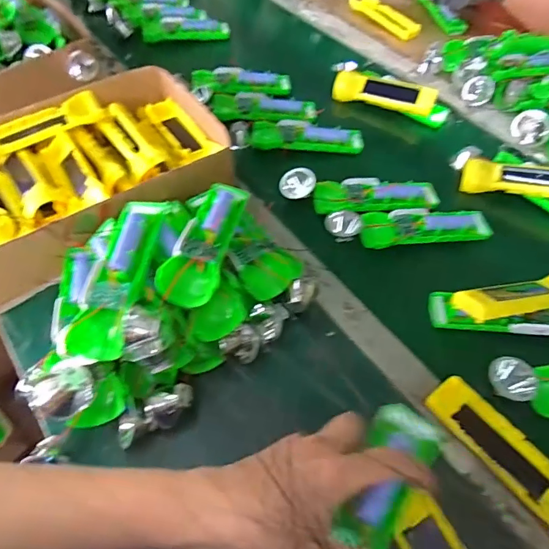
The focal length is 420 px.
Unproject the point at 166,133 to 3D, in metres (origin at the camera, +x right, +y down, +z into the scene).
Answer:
(-0.151, -0.197, 0.584)

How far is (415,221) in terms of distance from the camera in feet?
1.729

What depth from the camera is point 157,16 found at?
821 mm

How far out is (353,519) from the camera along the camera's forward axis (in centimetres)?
28.0

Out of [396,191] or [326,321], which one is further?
[396,191]

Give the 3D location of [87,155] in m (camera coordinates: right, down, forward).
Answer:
(-0.243, -0.154, 0.539)

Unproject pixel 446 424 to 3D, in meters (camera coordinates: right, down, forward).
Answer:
(0.161, 0.141, 0.396)

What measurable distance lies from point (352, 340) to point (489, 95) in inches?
20.26

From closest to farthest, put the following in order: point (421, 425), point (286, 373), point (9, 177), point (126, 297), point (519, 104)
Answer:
1. point (421, 425)
2. point (126, 297)
3. point (286, 373)
4. point (9, 177)
5. point (519, 104)

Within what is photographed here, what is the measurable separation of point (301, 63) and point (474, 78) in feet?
1.644

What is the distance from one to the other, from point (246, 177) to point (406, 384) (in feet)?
1.194

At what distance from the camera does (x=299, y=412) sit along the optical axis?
17.72 inches

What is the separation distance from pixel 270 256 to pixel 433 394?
211 millimetres

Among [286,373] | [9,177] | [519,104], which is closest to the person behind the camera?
[286,373]

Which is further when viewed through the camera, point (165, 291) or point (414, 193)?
point (414, 193)

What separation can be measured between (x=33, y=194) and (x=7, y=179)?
6.8cm

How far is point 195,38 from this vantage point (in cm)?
80.8

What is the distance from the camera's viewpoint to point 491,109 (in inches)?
28.54

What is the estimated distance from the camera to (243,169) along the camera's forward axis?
2.021ft

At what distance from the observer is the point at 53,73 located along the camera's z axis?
642 millimetres

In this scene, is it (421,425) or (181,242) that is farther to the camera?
(181,242)

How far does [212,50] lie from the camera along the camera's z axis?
838 mm

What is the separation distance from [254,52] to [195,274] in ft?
3.131
